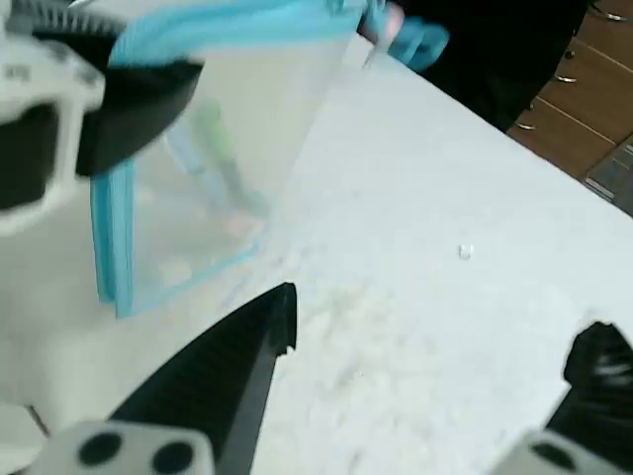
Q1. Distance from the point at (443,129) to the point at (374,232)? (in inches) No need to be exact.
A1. Approx. 6 in.

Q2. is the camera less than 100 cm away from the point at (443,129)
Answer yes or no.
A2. Yes.

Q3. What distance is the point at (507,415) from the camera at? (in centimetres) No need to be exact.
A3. Approx. 36 cm.

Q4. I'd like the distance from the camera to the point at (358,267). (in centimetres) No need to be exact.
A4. Approx. 41 cm.

